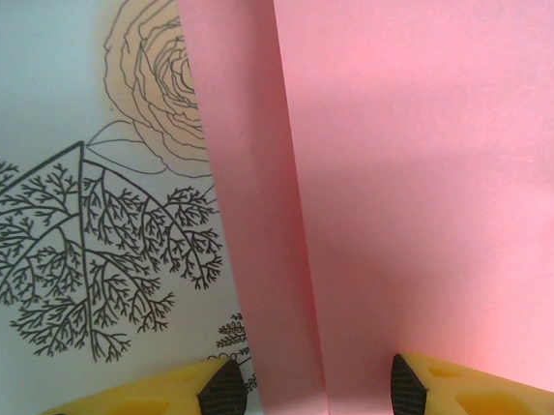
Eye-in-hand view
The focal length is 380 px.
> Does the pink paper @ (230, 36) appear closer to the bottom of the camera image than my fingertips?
No.
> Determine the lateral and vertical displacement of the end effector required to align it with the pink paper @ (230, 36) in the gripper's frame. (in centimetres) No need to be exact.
Left by 2 centimetres, up by 7 centimetres.
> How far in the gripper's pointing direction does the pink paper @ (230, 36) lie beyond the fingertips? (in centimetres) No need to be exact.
2 centimetres.
